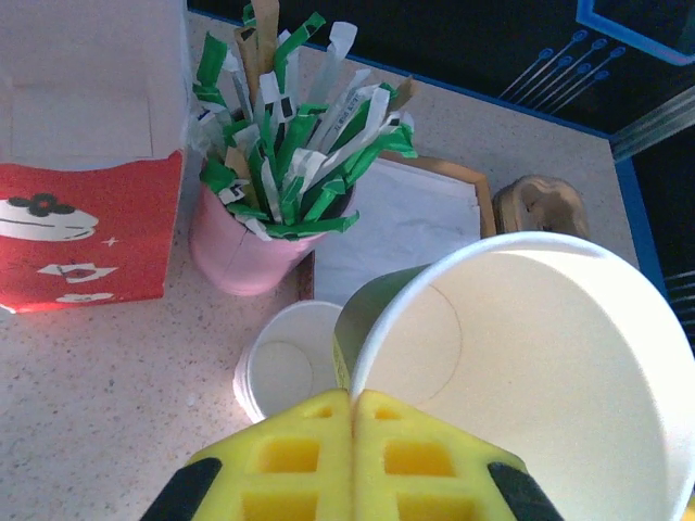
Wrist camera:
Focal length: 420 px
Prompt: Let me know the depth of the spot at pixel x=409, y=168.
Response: 48.3 centimeters.

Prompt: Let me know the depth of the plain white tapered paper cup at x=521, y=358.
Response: 14.9 centimeters.

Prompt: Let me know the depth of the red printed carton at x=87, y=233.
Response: 19.9 centimeters.

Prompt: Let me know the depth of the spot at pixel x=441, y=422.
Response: 7.5 centimeters.

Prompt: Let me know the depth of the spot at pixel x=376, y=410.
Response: 8.0 centimeters.

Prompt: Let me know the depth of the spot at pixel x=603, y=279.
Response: 10.8 centimeters.

